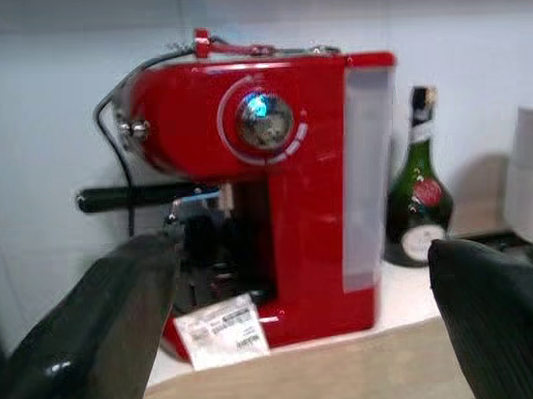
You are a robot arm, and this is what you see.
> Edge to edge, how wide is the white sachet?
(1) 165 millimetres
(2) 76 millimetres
(2) 76 millimetres
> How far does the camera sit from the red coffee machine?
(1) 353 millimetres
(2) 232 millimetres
(1) 353 millimetres
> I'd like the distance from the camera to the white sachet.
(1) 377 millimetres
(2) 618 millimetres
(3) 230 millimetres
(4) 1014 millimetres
(1) 377 millimetres
